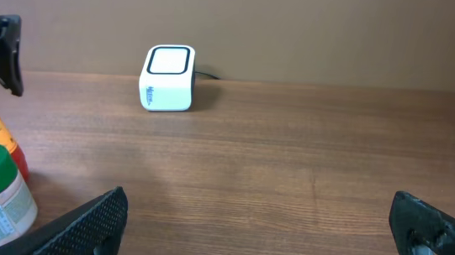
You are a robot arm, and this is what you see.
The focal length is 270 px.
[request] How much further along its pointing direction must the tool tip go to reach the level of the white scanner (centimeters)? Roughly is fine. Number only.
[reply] 38
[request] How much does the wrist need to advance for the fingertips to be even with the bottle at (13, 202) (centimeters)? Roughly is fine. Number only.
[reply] 11
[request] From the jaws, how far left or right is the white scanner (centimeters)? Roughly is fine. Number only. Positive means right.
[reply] -16
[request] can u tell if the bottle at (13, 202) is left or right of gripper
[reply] left
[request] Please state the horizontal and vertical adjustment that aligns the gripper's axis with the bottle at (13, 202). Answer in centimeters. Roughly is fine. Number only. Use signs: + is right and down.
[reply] [-22, 11]
